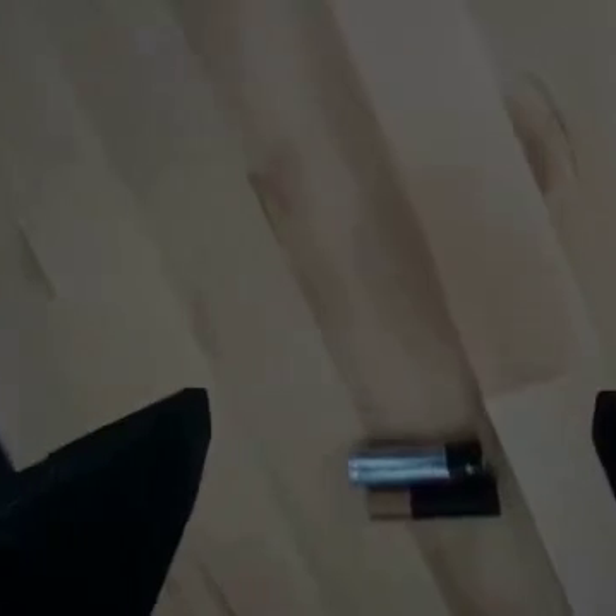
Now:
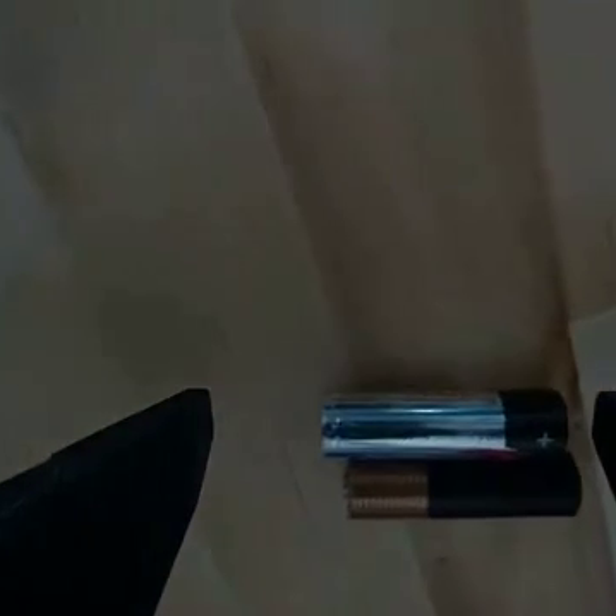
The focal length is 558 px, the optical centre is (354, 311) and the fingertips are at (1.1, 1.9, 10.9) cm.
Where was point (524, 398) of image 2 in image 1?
[457, 445]
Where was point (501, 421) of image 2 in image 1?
[444, 458]
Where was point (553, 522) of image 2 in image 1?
[497, 524]
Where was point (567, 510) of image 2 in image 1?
[493, 511]
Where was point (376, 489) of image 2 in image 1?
[383, 503]
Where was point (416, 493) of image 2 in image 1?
[404, 504]
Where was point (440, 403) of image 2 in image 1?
[413, 450]
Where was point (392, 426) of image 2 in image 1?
[387, 465]
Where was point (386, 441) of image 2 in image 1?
[385, 474]
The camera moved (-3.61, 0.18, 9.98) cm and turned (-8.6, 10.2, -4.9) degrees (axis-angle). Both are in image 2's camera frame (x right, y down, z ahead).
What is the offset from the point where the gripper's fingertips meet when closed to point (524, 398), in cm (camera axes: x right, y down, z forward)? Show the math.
Match in image 1: (457, 445)
Lens distortion: small
With the camera's turn undone = (457, 445) rotated by (8.6, -10.2, 4.9) degrees = (347, 361)
Parallax in x = 347 − 524 = -177 px
Pixels from centre = 347 − 354 = -7 px
Depth = (focal length × move right − pixels from centre × move ahead) ÷ parallax = (558 × (-3.61) − (-7) × 9.98) ÷ (-177) = (-2014.38 − (-69.86)) ÷ (-177) = -1944.52 ÷ (-177) = 11.0 cm
Right of the camera = (x − centre x) × depth ÷ focal length = (524 − 354) × 11.0 ÷ 558 = 3.4 cm
Down from the camera = (y − centre y) × depth ÷ focal length = (398 − 311) × 11.0 ÷ 558 = 1.7 cm
Offset = (right, down, depth) − fingertips = (3.4, 1.7, 11.0) − (1.1, 1.9, 10.9) = (2.3, -0.2, 0.1) cm
Would the fingertips close on that exact spot? maybe
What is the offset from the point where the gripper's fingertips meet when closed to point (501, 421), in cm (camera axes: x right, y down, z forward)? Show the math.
Match in image 1: (444, 458)
Lens distortion: small
With the camera's turn undone = (444, 458) rotated by (8.6, -10.2, 4.9) degrees = (334, 373)
Parallax in x = 334 − 501 = -167 px
Pixels from centre = 334 − 354 = -20 px
Depth = (focal length × move right − pixels from centre × move ahead) ÷ parallax = (558 × (-3.61) − (-20) × 9.98) ÷ (-167) = (-2014.38 − (-199.6)) ÷ (-167) = -1814.78 ÷ (-167) = 10.9 cm
Right of the camera = (x − centre x) × depth ÷ focal length = (501 − 354) × 10.9 ÷ 558 = 2.9 cm
Down from the camera = (y − centre y) × depth ÷ focal length = (421 − 311) × 10.9 ÷ 558 = 2.1 cm
Offset = (right, down, depth) − fingertips = (2.9, 2.1, 10.9) − (1.1, 1.9, 10.9) = (1.8, 0.2, 0.0) cm
Would the fingertips close on that exact spot? yes
